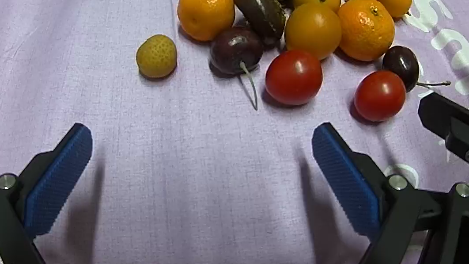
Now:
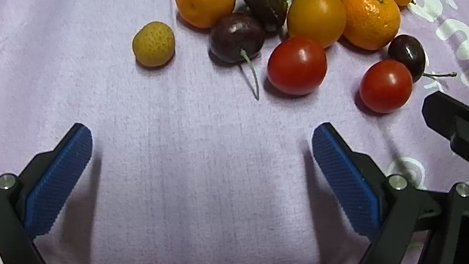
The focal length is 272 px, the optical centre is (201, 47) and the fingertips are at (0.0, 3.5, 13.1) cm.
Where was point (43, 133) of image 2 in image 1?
[50, 140]
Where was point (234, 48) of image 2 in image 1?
[234, 61]
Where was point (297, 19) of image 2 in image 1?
[294, 32]
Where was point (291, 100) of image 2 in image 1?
[288, 110]
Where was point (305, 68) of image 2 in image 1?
[302, 79]
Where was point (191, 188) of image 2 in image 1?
[192, 193]
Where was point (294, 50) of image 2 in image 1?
[291, 62]
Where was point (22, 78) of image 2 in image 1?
[28, 87]
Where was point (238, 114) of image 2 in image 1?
[237, 123]
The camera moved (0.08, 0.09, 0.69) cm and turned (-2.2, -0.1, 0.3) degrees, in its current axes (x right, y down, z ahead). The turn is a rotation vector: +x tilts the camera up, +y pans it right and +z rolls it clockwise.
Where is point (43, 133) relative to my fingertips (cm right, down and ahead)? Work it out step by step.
Match in image 1: (50, 140)
Lens distortion: large, but it has little effect on this depth
Corrected for the turn = (50, 140) rotated by (2.2, 0.1, -0.3) degrees = (53, 129)
Shift in x = 53 - 43 = 10 px
Pixels from centre = 53 - 201 = -148 px
Depth = (focal length · move right - pixels from centre · move ahead) / shift = (272 · 0.08 - (-148) · 0.69) / 10 = (21.76 - (-102.12)) / 10 = 123.88 / 10 = 12.4 cm
Right of the camera ≈ -8.5 cm
Down from the camera ≈ 4.7 cm
Offset = (right, down, depth) - fingertips = (-8.5, 4.7, 12.4) - (0.0, 3.5, 13.1) = (-8.5, 1.2, -0.7) cm
Is that point where the fingertips would close? no
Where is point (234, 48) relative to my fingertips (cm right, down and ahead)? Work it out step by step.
Match in image 1: (234, 61)
Lens distortion: small
Corrected for the turn = (234, 61) rotated by (2.2, 0.1, -0.3) degrees = (234, 50)
Shift in y = 50 - 48 = 2 px, too small to triangulate
Estimated depth ≈ 14.6 cm
Right of the camera = (x - centre x) · depth / focal length = (234 - 201) · 14.6 / 272 = 1.8 cm
Down from the camera = (y - centre y) · depth / focal length = (48 - 47) · 14.6 / 272 = 0.1 cm
Offset = (right, down, depth) - fingertips = (1.8, 0.1, 14.6) - (0.0, 3.5, 13.1) = (1.8, -3.4, 1.5) cm
Is that point where the fingertips would close? no
